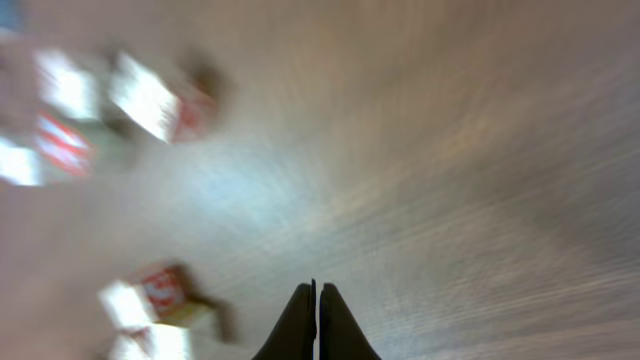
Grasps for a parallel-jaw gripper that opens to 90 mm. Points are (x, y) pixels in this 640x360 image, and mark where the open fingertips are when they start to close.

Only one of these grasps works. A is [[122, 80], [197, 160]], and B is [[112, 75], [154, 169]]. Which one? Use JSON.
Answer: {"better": "A", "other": "misses"}

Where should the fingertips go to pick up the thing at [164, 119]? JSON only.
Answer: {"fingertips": [[157, 34], [204, 138]]}

